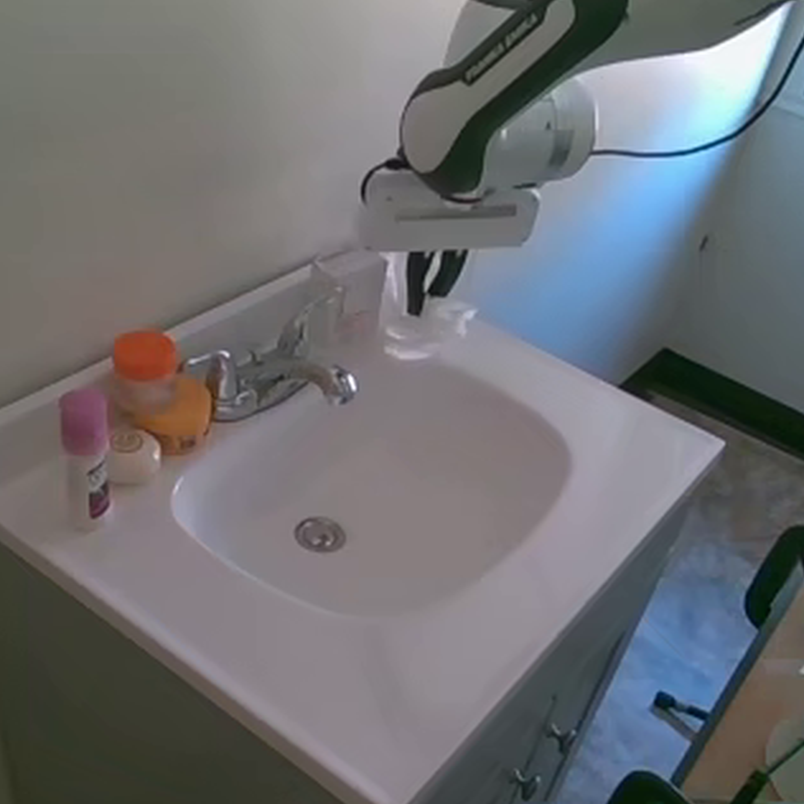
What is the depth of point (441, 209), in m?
1.031
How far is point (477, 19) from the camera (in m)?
0.883
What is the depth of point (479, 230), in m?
1.064
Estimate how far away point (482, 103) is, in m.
0.794
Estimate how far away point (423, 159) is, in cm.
85.1
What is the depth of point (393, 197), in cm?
99.6
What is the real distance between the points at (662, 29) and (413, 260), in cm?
41.0
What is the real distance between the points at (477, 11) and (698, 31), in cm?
25.1
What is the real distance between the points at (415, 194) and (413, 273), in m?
0.102
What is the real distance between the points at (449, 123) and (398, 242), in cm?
22.5
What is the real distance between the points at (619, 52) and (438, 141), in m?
0.166
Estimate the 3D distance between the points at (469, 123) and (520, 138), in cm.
6.0
